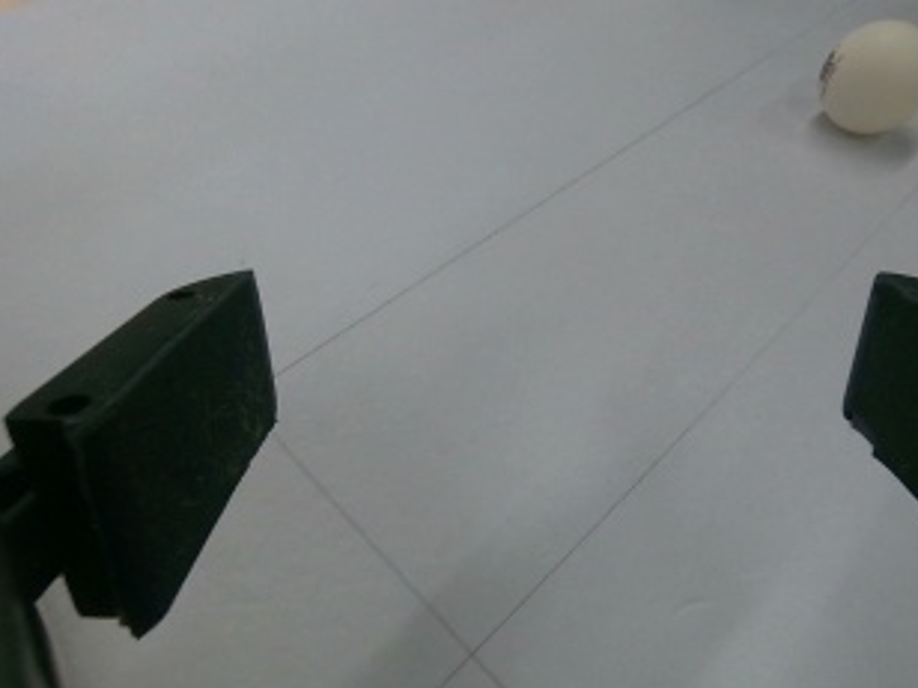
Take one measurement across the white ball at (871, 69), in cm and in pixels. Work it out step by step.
Real size ≈ 3.6 cm
Endpoints: (843, 41), (913, 111)
Size in pixels = sqrt((913 - 843)^2 + (111 - 41)^2) = 99 px
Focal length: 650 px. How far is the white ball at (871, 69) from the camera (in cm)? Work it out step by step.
Distance from the camera = focal length * real size / size in pixels = 650 * 3.6 / 99 = 23.6 cm
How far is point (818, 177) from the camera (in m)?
0.24
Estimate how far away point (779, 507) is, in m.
0.15
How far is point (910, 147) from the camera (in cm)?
25.3
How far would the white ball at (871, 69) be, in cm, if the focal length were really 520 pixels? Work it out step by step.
Distance from the camera = focal length * real size / size in pixels = 520 * 3.6 / 99 = 18.9 cm
